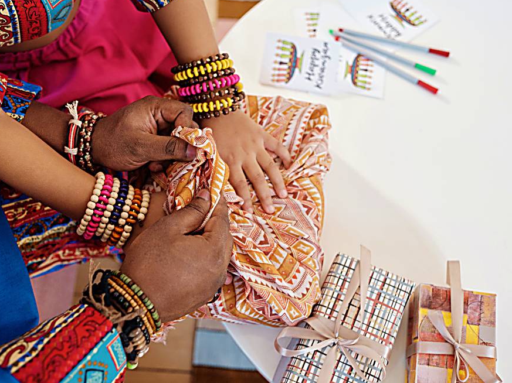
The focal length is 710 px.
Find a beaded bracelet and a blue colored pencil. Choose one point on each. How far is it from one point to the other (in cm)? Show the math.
Beaded bracelet: at (123, 307), depth: about 64.8 cm
Blue colored pencil: at (390, 67), depth: about 95.2 cm
Offset in the image plane: about 41.9 cm
Depth offset = 95.2 - 64.8 = 30.4 cm
Straight-line distance = sqrt(offset in the image plane^2 + depth offset^2) = sqrt(41.9^2 + 30.4^2) = 51.8 cm
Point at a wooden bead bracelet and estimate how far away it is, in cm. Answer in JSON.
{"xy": [199, 62], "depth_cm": 80.3}
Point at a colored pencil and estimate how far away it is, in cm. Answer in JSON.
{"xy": [395, 43], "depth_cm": 97.1}
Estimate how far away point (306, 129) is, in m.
0.838
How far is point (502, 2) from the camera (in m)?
0.994
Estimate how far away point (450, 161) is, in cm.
90.2
